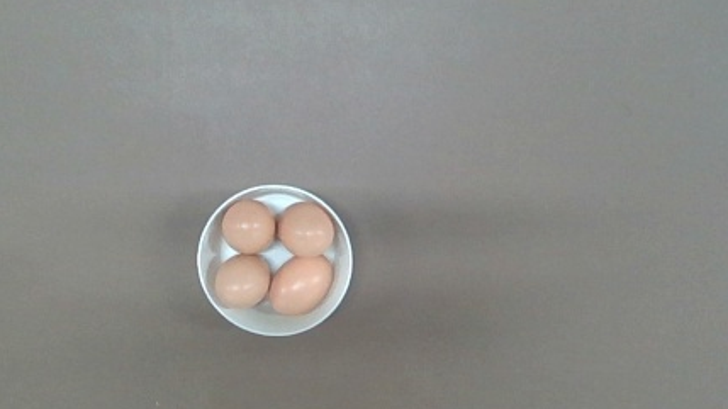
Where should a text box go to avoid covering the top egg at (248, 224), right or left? right
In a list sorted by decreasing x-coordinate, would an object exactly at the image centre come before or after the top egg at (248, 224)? before
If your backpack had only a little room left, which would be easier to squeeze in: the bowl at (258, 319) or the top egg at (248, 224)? the top egg
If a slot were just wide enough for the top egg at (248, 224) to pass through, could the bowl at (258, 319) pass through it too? no
